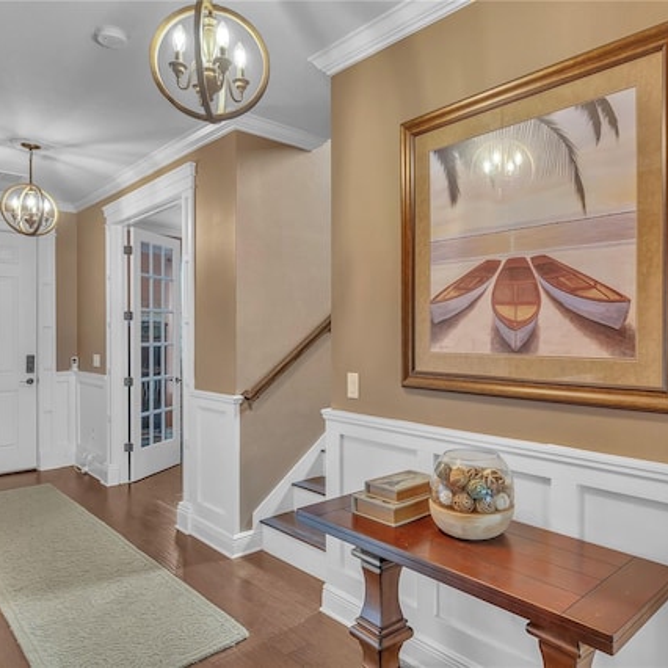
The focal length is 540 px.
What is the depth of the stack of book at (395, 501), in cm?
169.0
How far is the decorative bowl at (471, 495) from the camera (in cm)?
150.1
